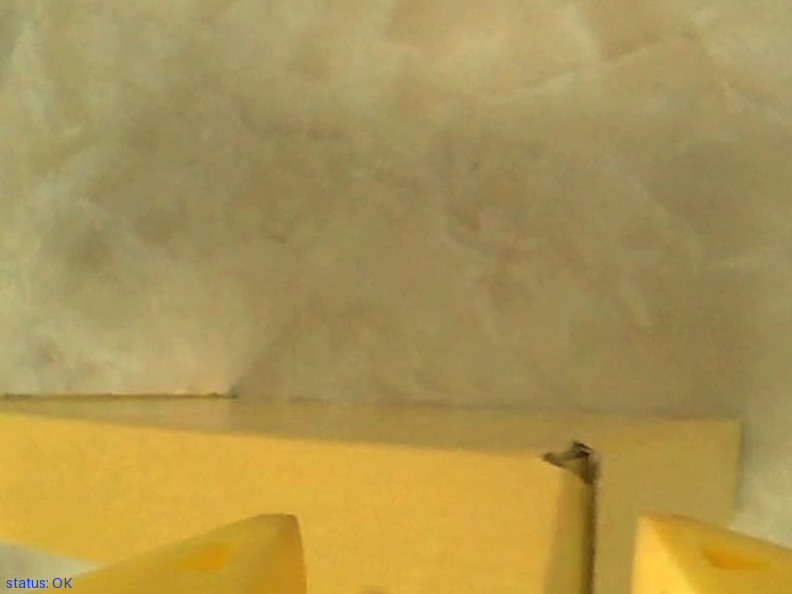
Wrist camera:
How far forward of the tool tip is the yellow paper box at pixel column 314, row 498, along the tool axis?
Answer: Approximately 5.1 centimeters.
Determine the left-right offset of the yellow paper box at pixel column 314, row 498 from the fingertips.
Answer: 2.8 centimeters left.
